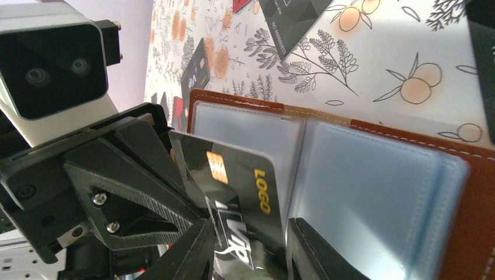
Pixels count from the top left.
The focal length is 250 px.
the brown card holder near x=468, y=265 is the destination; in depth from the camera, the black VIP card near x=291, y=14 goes closer
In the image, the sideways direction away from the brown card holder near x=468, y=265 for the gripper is left.
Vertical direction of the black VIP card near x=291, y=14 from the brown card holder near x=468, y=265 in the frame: up
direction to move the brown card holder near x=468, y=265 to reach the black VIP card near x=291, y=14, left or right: left
